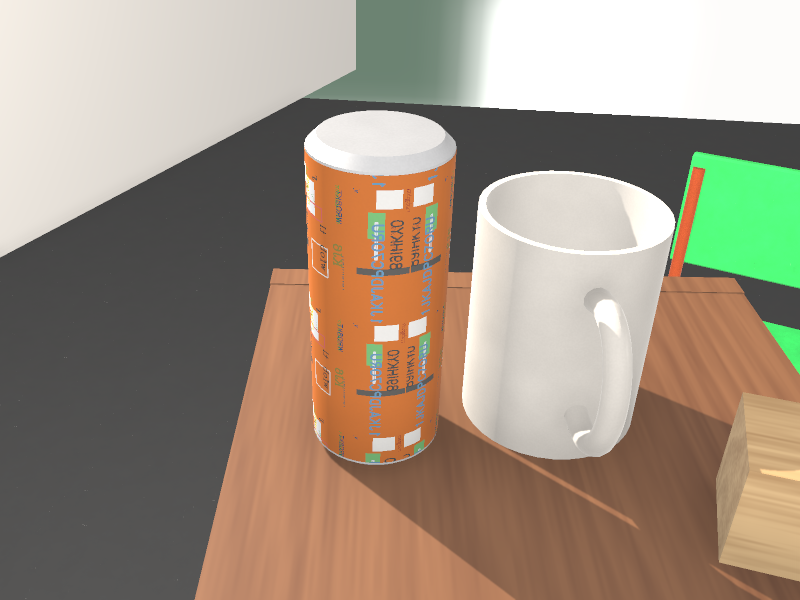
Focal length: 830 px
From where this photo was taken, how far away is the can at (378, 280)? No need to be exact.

roughly 11 inches

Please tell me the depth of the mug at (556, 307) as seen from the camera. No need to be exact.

roughly 12 inches

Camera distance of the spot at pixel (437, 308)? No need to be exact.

roughly 12 inches

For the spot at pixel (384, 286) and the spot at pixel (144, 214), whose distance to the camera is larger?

the spot at pixel (144, 214)

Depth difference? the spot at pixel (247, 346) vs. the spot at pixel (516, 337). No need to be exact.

roughly 93 inches

